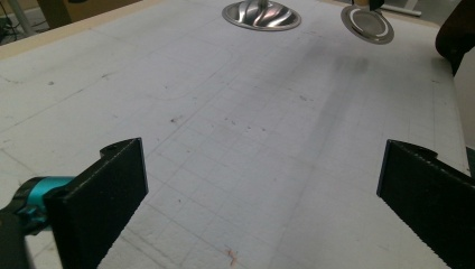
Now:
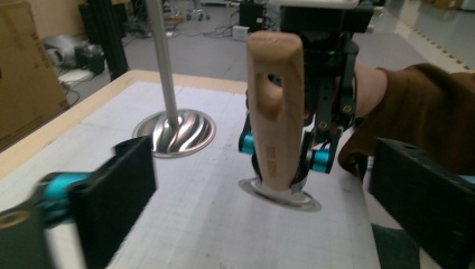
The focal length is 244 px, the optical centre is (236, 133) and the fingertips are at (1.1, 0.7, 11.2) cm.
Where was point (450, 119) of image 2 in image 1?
out of view
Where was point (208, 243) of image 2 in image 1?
[290, 83]
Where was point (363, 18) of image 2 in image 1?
out of view
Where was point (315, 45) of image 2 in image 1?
out of view
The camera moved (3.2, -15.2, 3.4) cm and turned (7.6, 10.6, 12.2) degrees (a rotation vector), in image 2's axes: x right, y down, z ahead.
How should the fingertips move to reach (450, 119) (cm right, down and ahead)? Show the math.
In image 1: out of view, so can't triangulate
Depth ~ 25.4 cm
Right of the camera ~ 22.6 cm
Down from the camera ~ -1.5 cm
Offset = (right, down, depth) - fingertips = (22.6, -1.5, 25.4) - (1.1, 0.7, 11.2) = (21.5, -2.2, 14.2) cm
Between the fingers? no
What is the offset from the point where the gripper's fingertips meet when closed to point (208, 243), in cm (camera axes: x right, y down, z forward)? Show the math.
In image 1: (290, 83)
Lens distortion: small
Without the rotation = (290, 83) rotated by (-7.6, -10.6, -12.2) degrees = (236, 111)
Disparity in y = 111 - 243 = -132 px
Pixels from centre = 111 - 133 = -22 px
Depth = (focal length * move down - pixels from centre * move ahead) / disparity = (244 * (-15.2) - (-22) * 3.4) / (-132) = (-3708.8 - (-74.8)) / (-132) = -3634 / (-132) = 27.5 cm
Right of the camera ~ -3.2 cm
Down from the camera ~ 12.6 cm
Offset = (right, down, depth) - fingertips = (-3.2, 12.6, 27.5) - (1.1, 0.7, 11.2) = (-4.3, 11.9, 16.3) cm
Between the fingers? no
